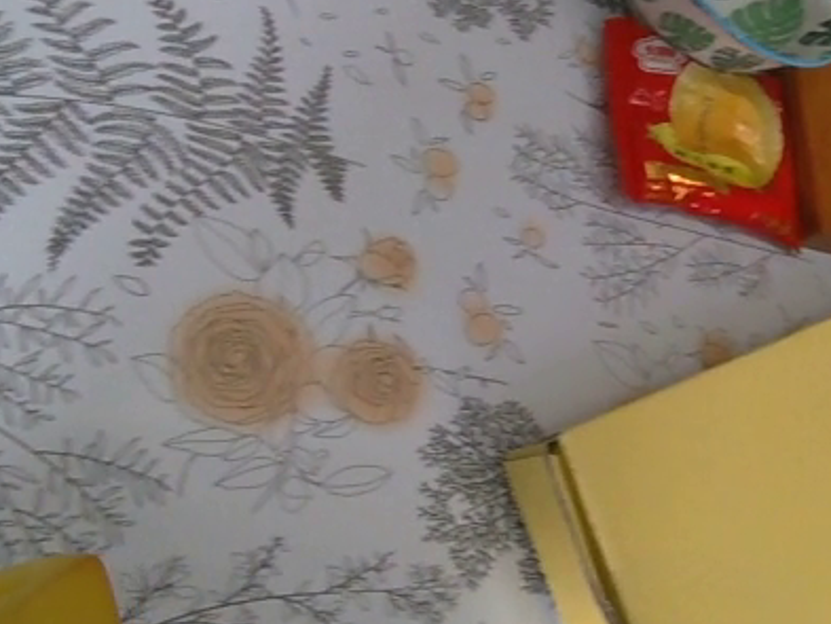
If the jaws kept going straight ahead, would they pass within 2 cm of the small red packet? (Y/N) -> N
Side of the box @ (745, 531) with respect to the end effector: left or right? -> Right, judging by the image.
How much approach distance remains between the fingertips and the box @ (745, 531)? -> Looks like 13.4 cm.
